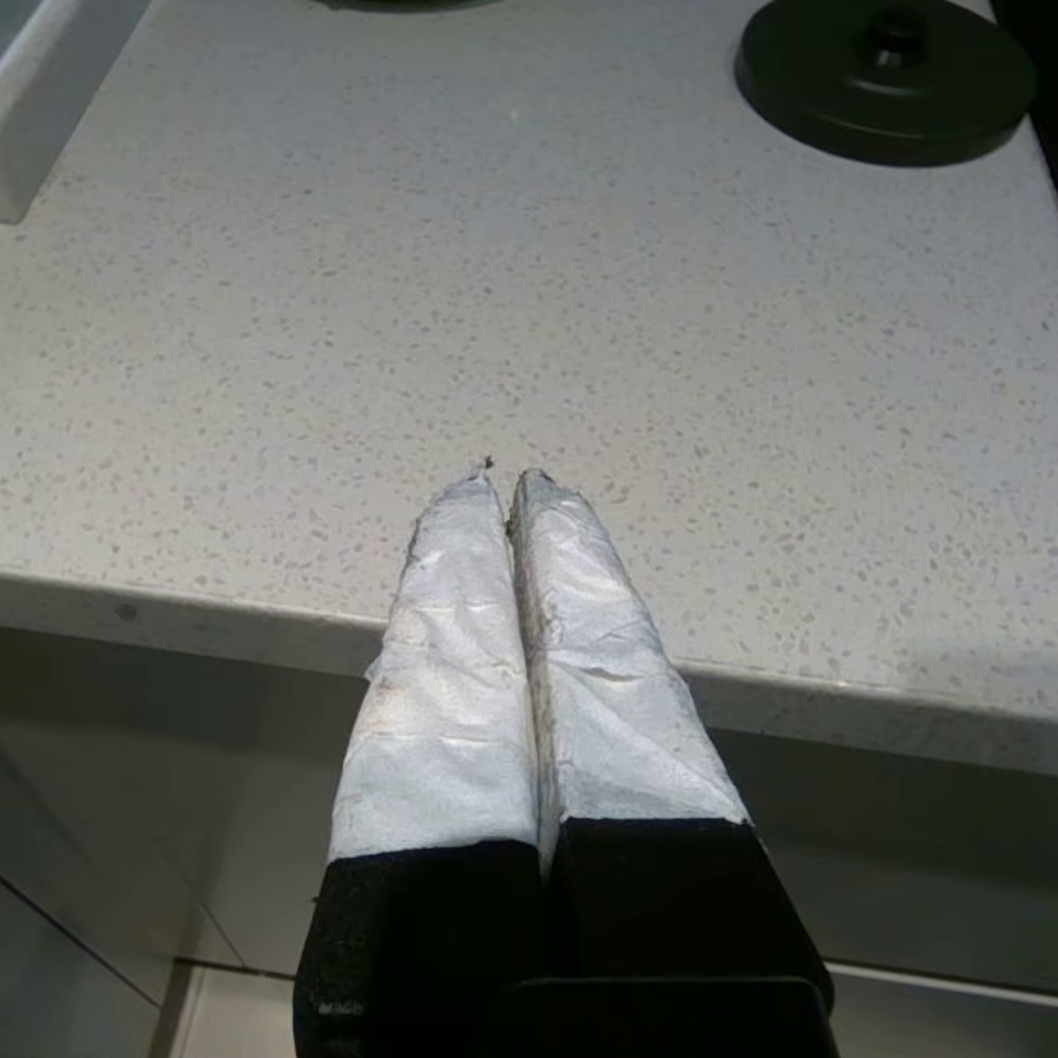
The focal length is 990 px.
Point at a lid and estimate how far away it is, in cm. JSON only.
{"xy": [891, 81], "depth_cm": 47.3}
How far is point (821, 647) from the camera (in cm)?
32.0
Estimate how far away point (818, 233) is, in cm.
43.4
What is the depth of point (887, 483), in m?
0.357
